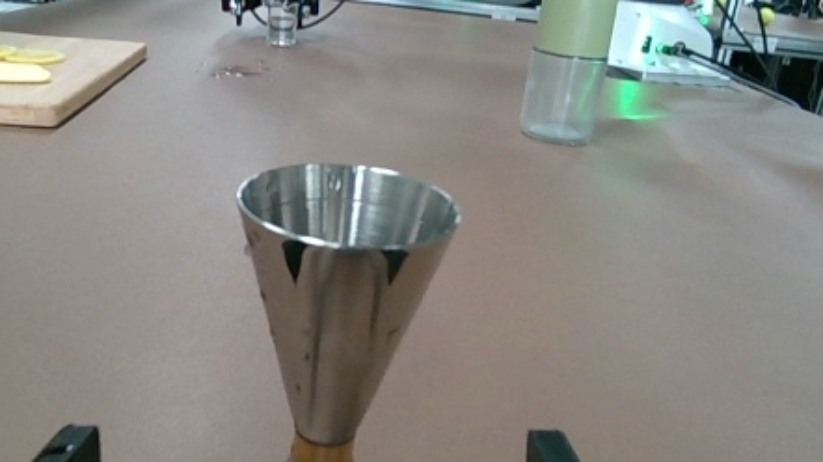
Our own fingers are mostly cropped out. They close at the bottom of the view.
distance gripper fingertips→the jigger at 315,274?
Approx. 49 mm.
